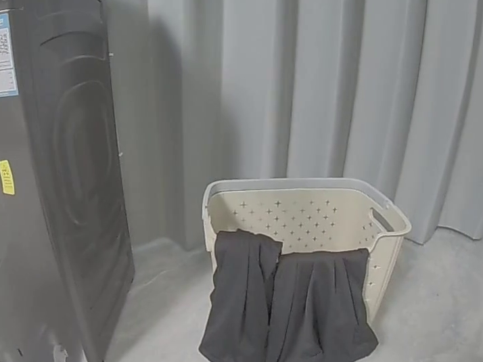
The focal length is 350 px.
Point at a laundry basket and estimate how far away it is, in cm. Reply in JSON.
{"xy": [305, 214], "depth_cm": 82.0}
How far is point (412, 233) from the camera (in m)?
1.134
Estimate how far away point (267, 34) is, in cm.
85.5
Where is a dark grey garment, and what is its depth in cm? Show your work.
Location: (233, 340)
Edge pixels: (211, 299), (269, 307)
Span in pixels = sqrt((269 - 211)^2 + (307 - 299)^2) = 59 px
Real span: about 9.5 cm
Distance = focal length * real span / span in pixels = 350 * 9.5 / 59 = 56.4 cm
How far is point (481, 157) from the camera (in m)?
1.023
